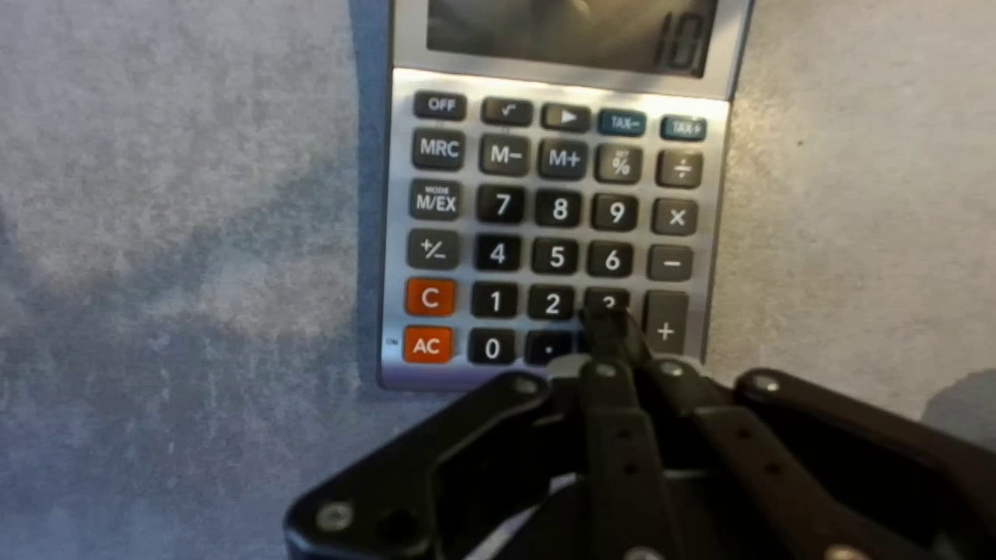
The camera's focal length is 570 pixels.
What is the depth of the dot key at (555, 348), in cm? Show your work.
True span: about 1.4 cm
Edge pixels: (526, 348), (572, 348)
Span in the image = 572 - 526 = 46 px
Depth = focal length * true span / span in the image = 570 * 1.4 / 46 = 17.3 cm
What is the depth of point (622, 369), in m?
0.127
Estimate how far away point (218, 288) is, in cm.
17.1
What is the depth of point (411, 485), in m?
0.091
